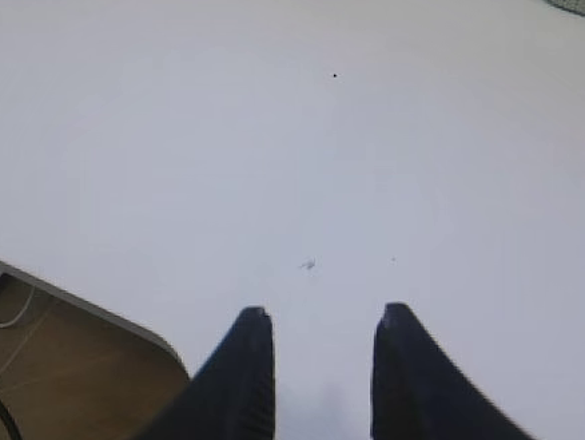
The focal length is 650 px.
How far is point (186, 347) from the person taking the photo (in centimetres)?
35.5

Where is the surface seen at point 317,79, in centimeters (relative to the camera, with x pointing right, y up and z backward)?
(1.8, 10.1, -46.6)

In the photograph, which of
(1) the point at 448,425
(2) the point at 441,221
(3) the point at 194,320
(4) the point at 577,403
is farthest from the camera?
(2) the point at 441,221

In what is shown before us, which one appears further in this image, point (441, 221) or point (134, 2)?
point (134, 2)

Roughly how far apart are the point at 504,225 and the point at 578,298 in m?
0.059

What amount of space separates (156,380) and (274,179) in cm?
81.1

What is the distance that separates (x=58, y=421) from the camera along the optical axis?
111.0 cm

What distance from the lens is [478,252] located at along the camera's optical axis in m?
0.379

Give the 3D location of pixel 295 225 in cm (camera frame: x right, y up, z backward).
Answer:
(0.2, -0.3, -39.5)

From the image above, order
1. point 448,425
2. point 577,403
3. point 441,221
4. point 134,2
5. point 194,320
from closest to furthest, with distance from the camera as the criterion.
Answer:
point 448,425, point 577,403, point 194,320, point 441,221, point 134,2

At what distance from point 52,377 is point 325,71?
0.888 meters

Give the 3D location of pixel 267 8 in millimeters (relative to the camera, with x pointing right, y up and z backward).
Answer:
(-20, 167, -514)

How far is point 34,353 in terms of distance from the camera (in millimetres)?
1180

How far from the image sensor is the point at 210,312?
14.37 inches

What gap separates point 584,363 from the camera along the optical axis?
1.114ft

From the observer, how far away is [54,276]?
1.253 ft

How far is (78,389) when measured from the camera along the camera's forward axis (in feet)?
3.736

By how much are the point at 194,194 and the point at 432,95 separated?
0.179 meters

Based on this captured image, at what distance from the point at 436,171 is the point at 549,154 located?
77mm

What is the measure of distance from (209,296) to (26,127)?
0.185m

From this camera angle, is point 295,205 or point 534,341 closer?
point 534,341

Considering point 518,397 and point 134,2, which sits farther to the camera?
point 134,2

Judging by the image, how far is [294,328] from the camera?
0.358 meters
